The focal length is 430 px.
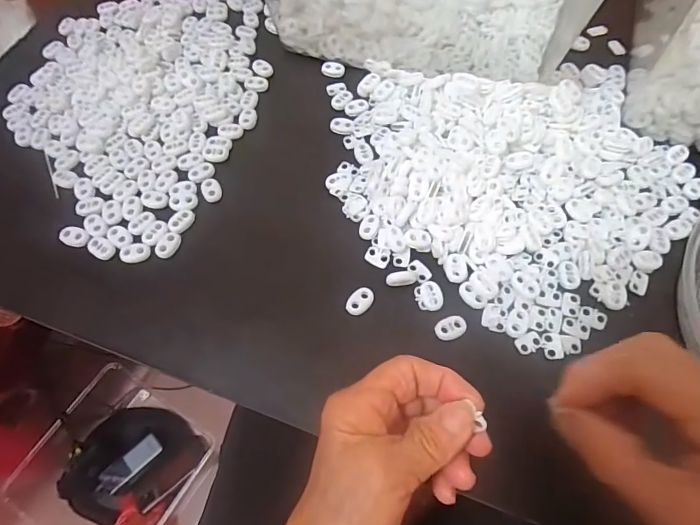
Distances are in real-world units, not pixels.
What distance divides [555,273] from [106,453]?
98.0 cm

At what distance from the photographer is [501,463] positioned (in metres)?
0.398

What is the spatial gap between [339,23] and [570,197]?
26.5 centimetres

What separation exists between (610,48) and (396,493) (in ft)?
1.532

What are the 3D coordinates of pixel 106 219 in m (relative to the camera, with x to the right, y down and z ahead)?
(-0.195, -0.034, 0.345)

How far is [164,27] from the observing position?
1.453 feet

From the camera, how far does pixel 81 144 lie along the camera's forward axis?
1.243 ft

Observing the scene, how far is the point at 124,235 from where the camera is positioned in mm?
339

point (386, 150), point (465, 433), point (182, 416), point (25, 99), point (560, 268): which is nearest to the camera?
point (465, 433)

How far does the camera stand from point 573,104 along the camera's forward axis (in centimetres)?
36.2

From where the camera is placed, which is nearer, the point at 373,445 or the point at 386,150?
the point at 373,445

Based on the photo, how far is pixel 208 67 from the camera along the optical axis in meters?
0.417

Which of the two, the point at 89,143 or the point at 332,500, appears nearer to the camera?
the point at 332,500

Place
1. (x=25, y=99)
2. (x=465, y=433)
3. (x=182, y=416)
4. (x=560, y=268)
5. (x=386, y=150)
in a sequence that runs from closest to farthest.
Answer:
(x=465, y=433)
(x=560, y=268)
(x=386, y=150)
(x=25, y=99)
(x=182, y=416)

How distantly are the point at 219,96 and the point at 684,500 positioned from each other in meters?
0.423

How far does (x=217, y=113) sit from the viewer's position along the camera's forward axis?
1.283ft

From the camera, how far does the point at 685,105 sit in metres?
0.339

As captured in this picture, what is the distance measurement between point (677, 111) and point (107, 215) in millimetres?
464

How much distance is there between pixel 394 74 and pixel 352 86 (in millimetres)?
41

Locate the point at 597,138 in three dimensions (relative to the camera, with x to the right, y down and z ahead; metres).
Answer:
(0.211, -0.106, 0.367)

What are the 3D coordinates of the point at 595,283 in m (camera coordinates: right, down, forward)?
(0.181, 0.016, 0.317)

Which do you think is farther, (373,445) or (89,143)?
(89,143)

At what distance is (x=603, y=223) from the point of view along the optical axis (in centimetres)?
33.4
